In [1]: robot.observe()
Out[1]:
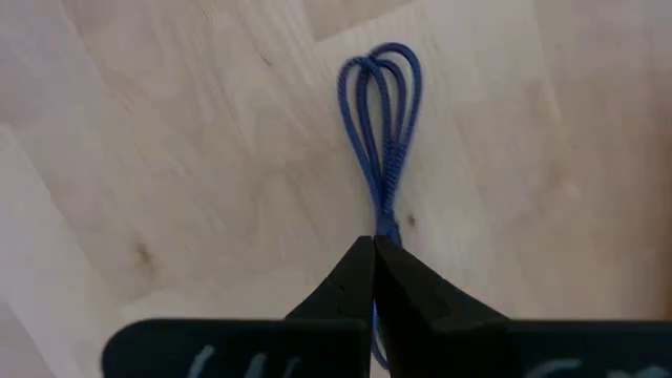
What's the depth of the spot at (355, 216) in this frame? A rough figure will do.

161 mm

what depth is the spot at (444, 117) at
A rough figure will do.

153 mm

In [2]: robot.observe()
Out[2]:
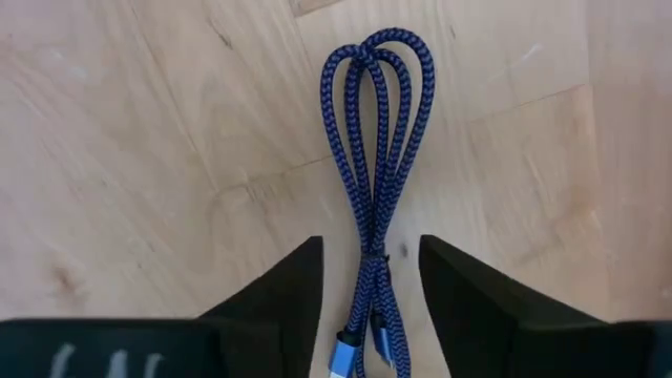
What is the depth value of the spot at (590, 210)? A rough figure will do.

136 mm

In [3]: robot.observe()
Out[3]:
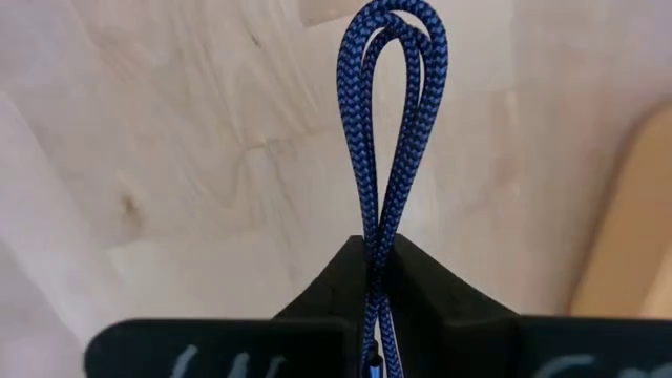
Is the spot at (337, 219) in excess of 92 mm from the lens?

yes

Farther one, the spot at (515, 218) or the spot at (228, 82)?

the spot at (515, 218)

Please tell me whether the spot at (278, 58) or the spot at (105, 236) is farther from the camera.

the spot at (105, 236)

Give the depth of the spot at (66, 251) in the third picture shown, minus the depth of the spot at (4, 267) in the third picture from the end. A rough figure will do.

25 mm

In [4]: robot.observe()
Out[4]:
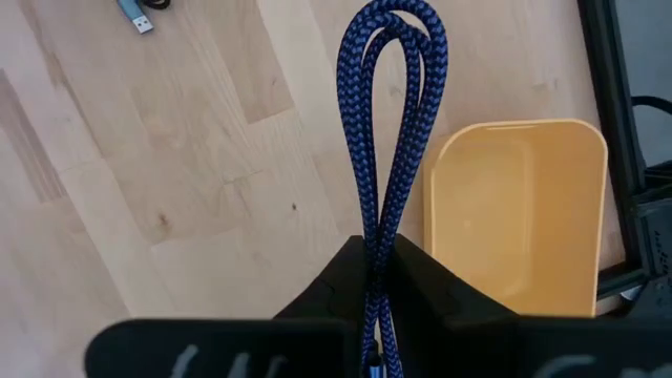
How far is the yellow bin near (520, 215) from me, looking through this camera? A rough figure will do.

362 mm

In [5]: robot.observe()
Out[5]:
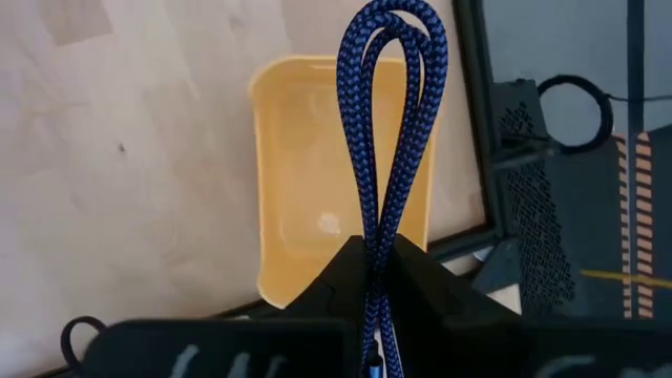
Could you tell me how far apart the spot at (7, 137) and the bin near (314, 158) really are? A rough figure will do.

268 mm

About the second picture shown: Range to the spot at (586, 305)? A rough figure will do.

150 mm

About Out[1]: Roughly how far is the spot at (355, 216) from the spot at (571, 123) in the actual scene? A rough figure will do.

109 mm

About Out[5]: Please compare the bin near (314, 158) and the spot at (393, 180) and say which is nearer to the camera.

the spot at (393, 180)

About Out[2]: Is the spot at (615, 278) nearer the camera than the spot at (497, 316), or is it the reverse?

the spot at (497, 316)

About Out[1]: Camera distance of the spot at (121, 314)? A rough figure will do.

167 mm

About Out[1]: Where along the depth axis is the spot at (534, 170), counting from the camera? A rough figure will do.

158 mm

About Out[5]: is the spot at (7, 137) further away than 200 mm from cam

yes

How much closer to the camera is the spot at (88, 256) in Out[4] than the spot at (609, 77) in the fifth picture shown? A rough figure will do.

920 mm

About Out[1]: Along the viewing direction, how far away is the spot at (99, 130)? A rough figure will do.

151 mm

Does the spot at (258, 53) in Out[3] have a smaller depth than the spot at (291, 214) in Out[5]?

yes

